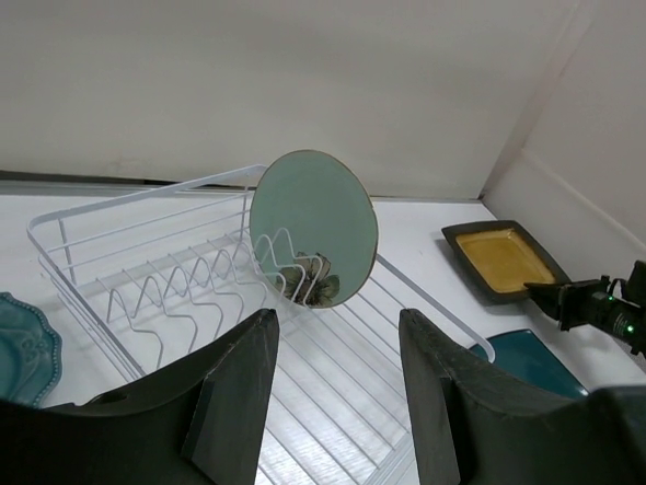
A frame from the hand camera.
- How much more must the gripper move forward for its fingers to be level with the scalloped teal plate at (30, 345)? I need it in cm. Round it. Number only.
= 12
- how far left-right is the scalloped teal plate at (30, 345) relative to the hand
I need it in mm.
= 301 to the left
